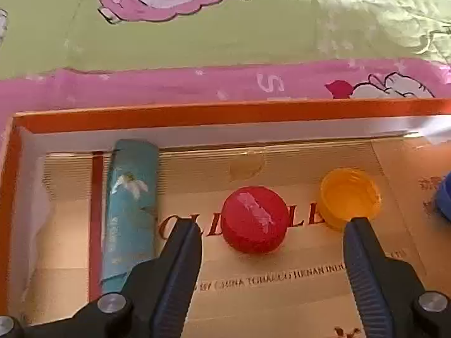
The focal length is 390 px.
1. Should a person facing the camera turn right to look at the teal paper-wrapped tube?
Yes.
2. To set a cup at the far right of the pair in the image, next to which object should it go, the upturned orange plastic cap at (350,198) or the teal paper-wrapped tube?
The upturned orange plastic cap.
